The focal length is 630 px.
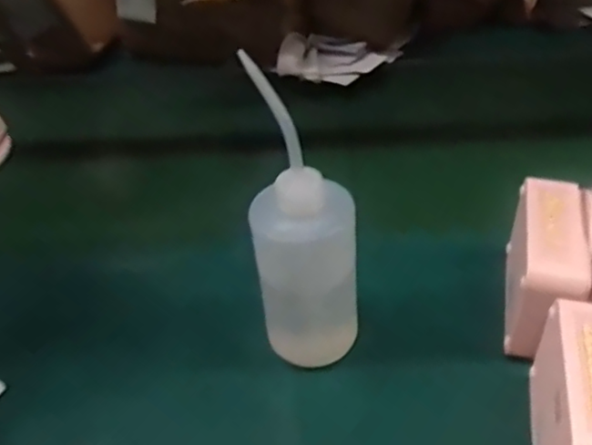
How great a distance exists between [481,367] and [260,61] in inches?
20.84

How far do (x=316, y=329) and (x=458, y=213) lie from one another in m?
0.349

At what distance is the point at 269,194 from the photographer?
1.469 feet

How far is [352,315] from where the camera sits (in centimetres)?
50.6

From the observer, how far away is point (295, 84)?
0.885 m

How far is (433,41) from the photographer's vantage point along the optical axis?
966 millimetres

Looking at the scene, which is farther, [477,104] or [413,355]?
[477,104]

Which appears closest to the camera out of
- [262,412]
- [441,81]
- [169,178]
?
[262,412]

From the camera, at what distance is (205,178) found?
0.859 metres

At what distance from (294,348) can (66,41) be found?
0.641m

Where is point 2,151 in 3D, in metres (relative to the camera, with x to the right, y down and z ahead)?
(-0.233, -0.056, 0.501)

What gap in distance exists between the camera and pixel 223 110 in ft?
2.834

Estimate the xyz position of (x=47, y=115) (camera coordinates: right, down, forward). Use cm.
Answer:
(-40.3, -17.4, 102.5)

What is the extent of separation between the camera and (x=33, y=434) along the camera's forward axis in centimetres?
47.7

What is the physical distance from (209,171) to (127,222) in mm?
130

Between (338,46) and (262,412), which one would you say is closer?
(262,412)

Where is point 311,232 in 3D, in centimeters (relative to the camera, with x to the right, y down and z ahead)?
(1.1, 0.6, 42.9)

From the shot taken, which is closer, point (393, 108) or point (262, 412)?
point (262, 412)

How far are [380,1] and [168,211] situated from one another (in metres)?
0.412

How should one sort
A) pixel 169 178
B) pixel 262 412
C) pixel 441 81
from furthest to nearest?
pixel 441 81 → pixel 169 178 → pixel 262 412

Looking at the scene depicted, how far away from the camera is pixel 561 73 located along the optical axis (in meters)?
0.965

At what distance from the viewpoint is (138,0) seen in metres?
0.872

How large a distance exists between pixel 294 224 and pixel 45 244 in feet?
1.307
